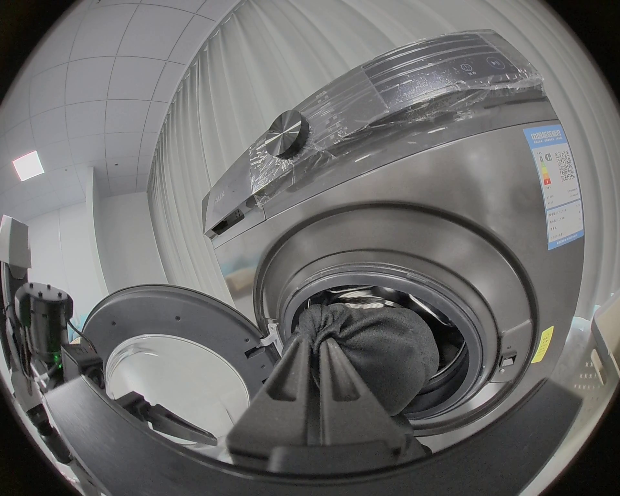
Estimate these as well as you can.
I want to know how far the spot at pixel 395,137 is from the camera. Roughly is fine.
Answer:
12 cm.
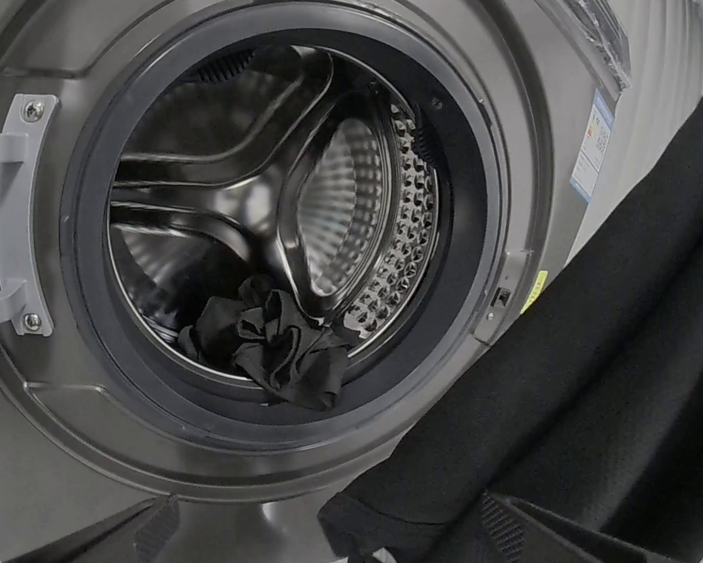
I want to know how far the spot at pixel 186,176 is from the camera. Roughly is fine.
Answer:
40 cm.
